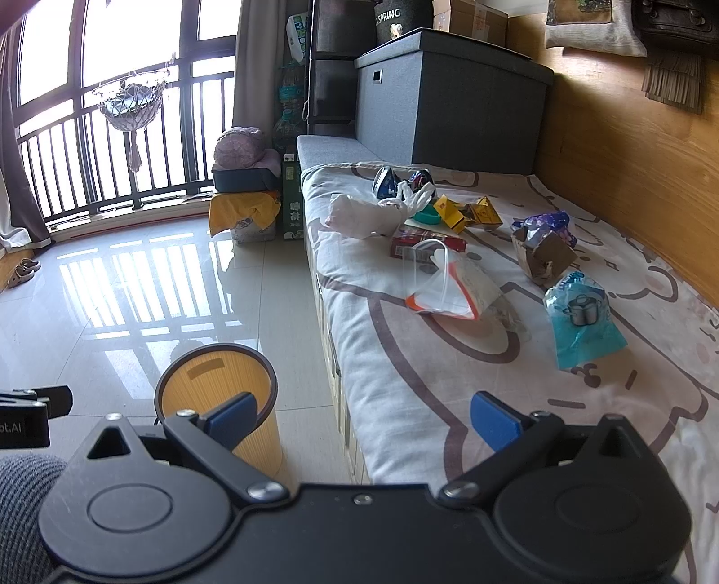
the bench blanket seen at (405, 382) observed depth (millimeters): 230
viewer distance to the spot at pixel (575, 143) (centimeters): 59.5
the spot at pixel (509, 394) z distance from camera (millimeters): 228
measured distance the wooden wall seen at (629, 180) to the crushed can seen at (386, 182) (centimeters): 50.3
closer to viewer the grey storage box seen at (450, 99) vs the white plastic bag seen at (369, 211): white plastic bag
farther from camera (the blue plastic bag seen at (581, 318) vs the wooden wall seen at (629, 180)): wooden wall
